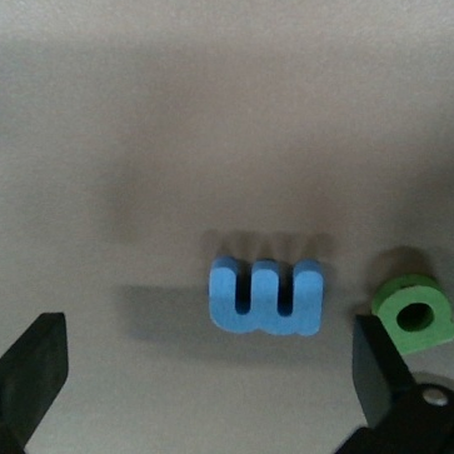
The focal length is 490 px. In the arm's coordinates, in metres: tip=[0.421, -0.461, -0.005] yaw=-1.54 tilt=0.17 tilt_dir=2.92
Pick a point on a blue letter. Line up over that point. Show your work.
Blue letter: pixel (265, 294)
Going straight down, the gripper lands at: (211, 333)
Offset right in the image ~ 0.020 m
Offset up in the image ~ 0.019 m
Image right, in the arm's axes = (cos(yaw), sin(yaw)) = (cos(-1.54), sin(-1.54)) = (0.031, -1.000)
Image up, in the arm's axes = (-sin(yaw), cos(yaw)) = (1.000, 0.031)
Move = offset right * image right + offset up * image up = 0.020 * (0.031, -1.000) + 0.019 * (1.000, 0.031) = (0.020, -0.019) m
New position = tip + move = (0.421, -0.461) + (0.020, -0.019) = (0.441, -0.480) m
Distance to move = sqrt(0.020**2 + (-0.019)**2) = 0.028 m
Lined up before moving (within 0.02 m)? 0.028 >= 0.02, so no
